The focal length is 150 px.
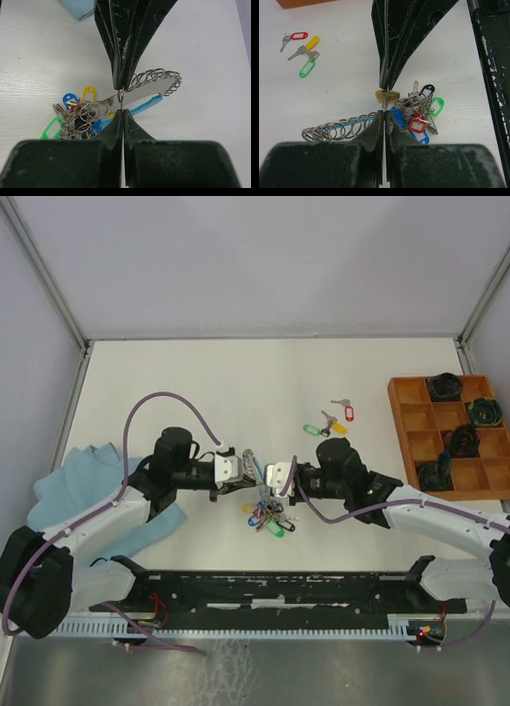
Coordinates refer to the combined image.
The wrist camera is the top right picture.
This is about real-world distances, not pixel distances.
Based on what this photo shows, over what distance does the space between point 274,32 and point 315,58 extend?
0.18 metres

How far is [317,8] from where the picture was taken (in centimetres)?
42.9

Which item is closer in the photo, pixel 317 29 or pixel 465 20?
pixel 465 20

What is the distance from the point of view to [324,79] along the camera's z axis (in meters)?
0.33

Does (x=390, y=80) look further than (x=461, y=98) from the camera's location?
No

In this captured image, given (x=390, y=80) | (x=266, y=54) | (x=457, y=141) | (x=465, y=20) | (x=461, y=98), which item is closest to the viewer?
(x=390, y=80)

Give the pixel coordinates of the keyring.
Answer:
(338, 127)

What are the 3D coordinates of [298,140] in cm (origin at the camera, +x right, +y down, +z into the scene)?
(-16.9, 8.9, 28.9)

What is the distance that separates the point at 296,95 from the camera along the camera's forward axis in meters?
0.33

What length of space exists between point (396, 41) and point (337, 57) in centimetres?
27.3

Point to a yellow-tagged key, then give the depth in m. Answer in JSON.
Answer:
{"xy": [388, 97], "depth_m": 0.157}

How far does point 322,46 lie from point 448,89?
12.03 inches

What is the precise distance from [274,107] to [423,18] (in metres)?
0.36

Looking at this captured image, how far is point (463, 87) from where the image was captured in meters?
0.27

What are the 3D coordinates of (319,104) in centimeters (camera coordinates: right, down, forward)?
(-13.6, 2.2, 31.0)

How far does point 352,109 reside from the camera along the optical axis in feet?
0.96

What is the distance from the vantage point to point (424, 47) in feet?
1.04

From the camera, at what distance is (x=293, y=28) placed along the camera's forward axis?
416 millimetres

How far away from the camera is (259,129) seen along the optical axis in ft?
1.03
